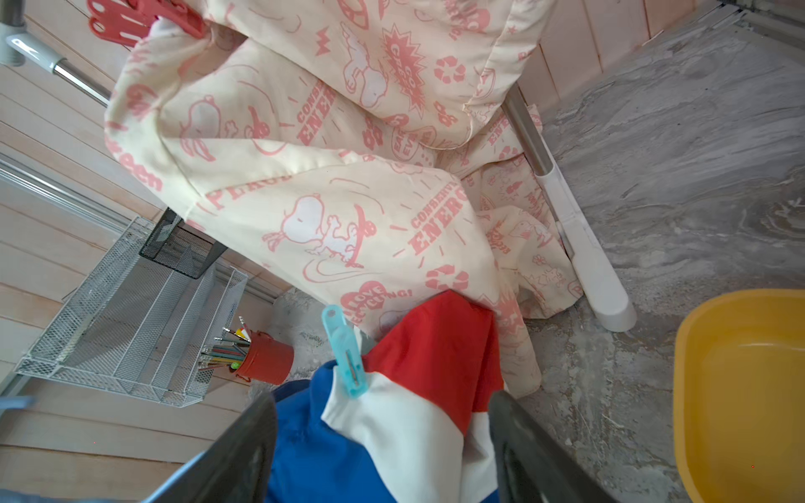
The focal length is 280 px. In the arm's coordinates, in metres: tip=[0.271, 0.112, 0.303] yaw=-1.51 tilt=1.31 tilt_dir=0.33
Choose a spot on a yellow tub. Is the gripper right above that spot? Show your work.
Yellow tub: at (714, 413)
Where the gripper would land: (614, 482)
Gap right in the image ≈ 0.089 m
Gap up in the image ≈ 0.038 m
Image right, in the arm's axes = (cos(yaw), sin(yaw)) = (cos(-1.51), sin(-1.51)) = (0.061, -0.998)
Image up, in the arm's axes = (-sin(yaw), cos(yaw)) = (0.998, 0.061)
Move = gap right × image right + gap up × image up = 0.089 × (0.061, -0.998) + 0.038 × (0.998, 0.061) = (0.043, -0.087) m
New position = tip + move = (0.271, 0.112) + (0.043, -0.087) = (0.314, 0.025) m
Length of the move = √(0.043² + (-0.087)²) = 0.097 m
Lined up (within 0.02 m)? 0.097 ≥ 0.02, so no
